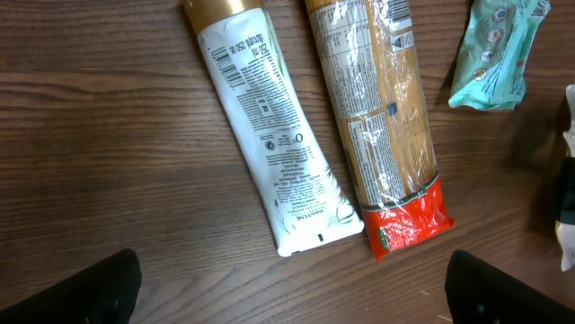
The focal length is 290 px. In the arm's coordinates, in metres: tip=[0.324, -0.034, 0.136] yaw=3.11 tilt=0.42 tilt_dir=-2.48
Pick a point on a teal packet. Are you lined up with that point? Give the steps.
Teal packet: at (488, 89)
Spot straight below the gripper: (226, 171)
Gap right in the image: about 0.237 m
Gap up in the image: about 0.071 m
Image right, in the arm's axes = (cos(yaw), sin(yaw)) = (cos(3.11), sin(3.11)) = (-1.000, 0.032)
Image up, in the arm's axes = (-sin(yaw), cos(yaw)) = (-0.032, -1.000)
Move = gap right * image right + gap up * image up = 0.237 * (-1.000, 0.032) + 0.071 * (-0.032, -1.000) = (-0.239, -0.063) m
Goal = tip + move = (0.324, -0.034) + (-0.239, -0.063) = (0.085, -0.097) m
Distance to move = sqrt((-0.239)^2 + (-0.063)^2) = 0.247 m
Lined up (within 0.02 m)? 0.247 >= 0.02, so no
